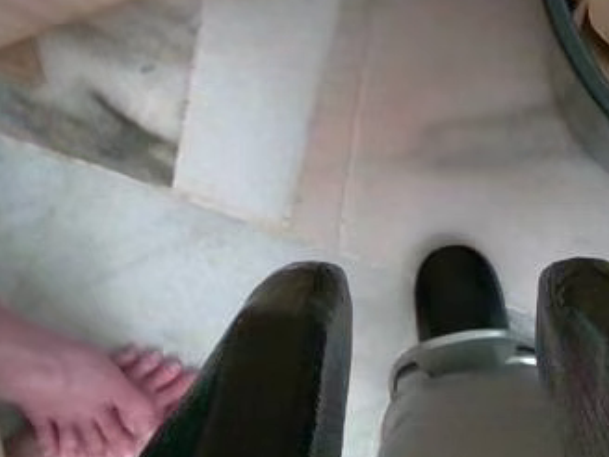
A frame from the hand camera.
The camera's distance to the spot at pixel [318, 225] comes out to 63.5 cm.
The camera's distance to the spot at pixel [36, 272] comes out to 69.4 cm.
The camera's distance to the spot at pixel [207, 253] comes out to 65.7 cm.
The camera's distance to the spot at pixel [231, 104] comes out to 65.2 cm.
